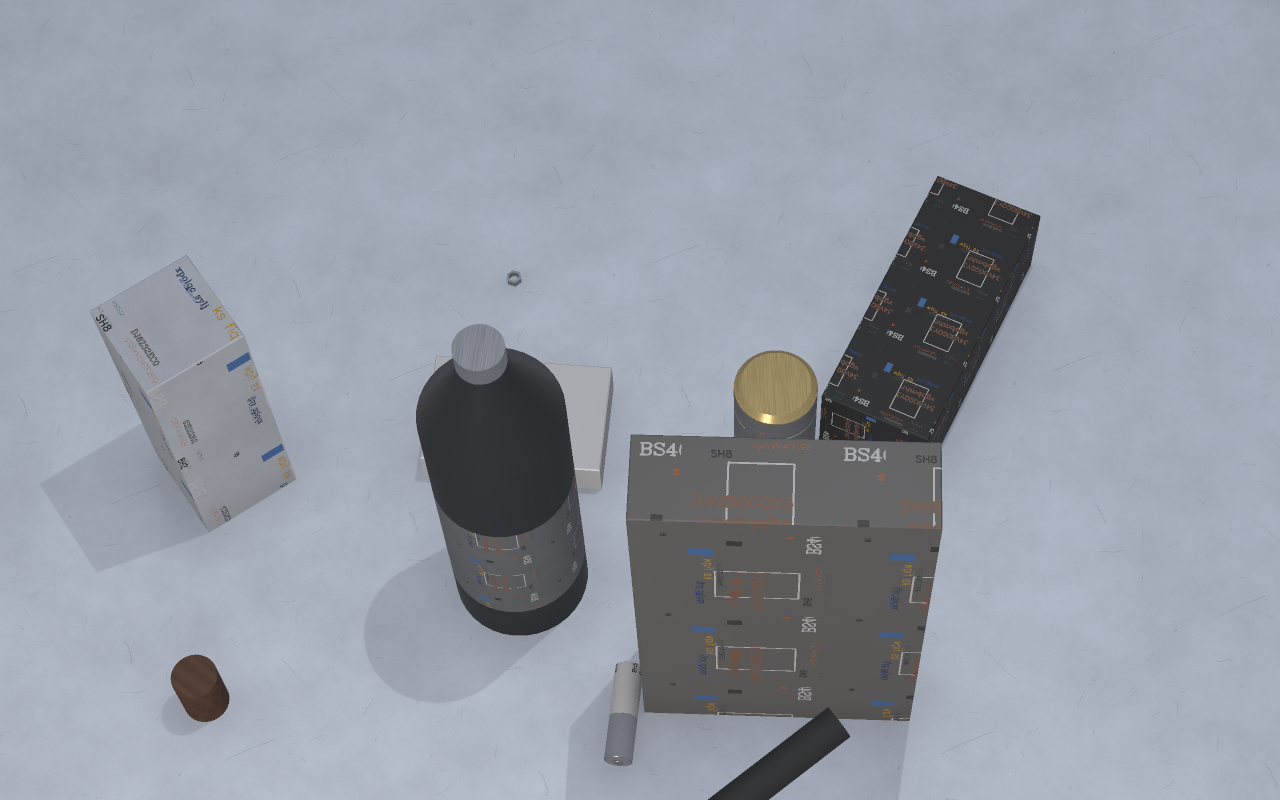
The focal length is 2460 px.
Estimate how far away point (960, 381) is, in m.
1.633
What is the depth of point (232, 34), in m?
1.858
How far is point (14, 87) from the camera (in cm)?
184.2
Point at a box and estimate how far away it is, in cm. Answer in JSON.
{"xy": [931, 319], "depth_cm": 164.3}
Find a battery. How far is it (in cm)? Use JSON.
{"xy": [623, 714], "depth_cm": 157.2}
